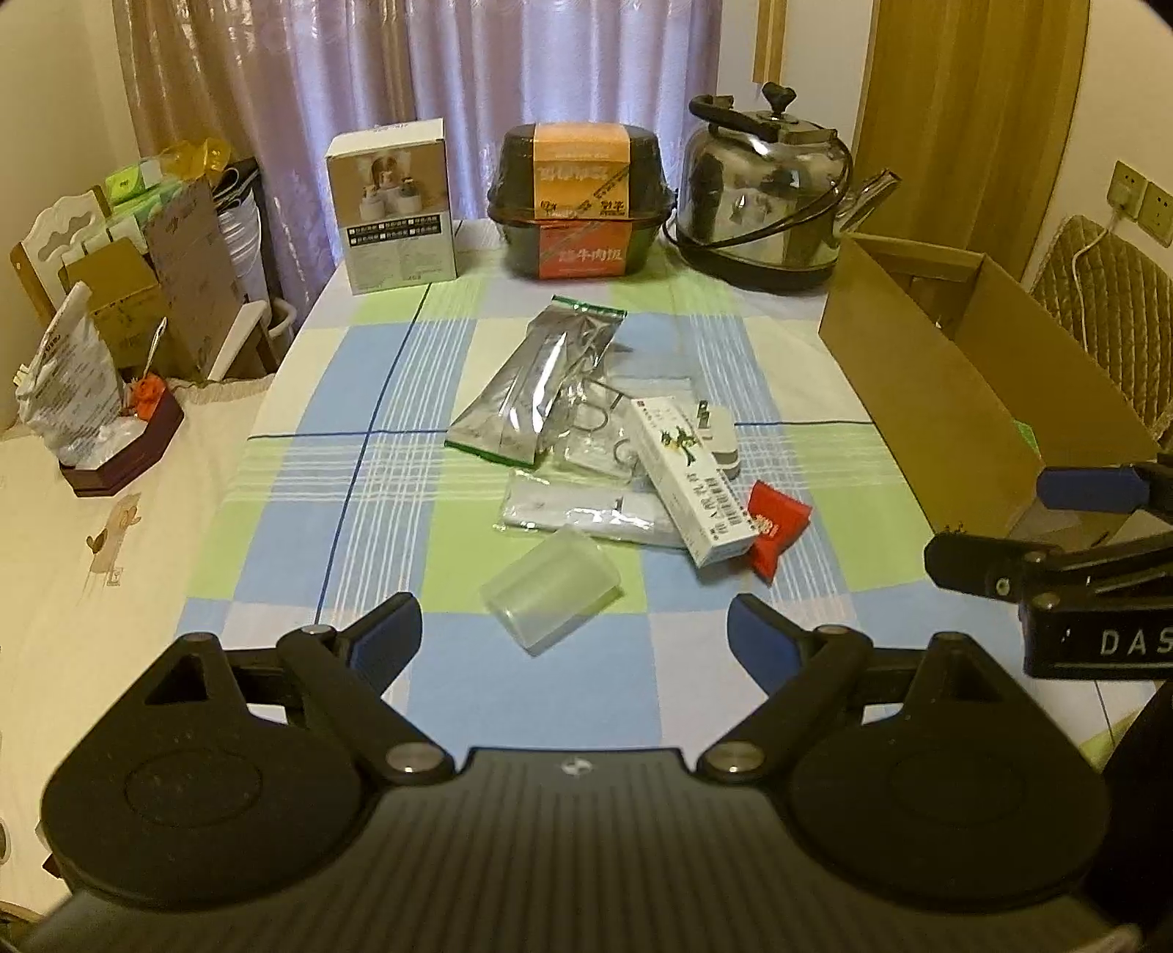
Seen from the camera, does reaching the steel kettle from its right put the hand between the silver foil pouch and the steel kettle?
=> no
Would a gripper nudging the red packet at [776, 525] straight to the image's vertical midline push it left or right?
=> left
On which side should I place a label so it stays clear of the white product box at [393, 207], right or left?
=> right
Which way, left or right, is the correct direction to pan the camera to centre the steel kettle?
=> right
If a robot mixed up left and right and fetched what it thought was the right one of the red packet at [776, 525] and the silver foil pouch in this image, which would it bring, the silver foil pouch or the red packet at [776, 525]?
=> the silver foil pouch
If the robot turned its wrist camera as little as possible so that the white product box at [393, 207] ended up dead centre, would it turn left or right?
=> left
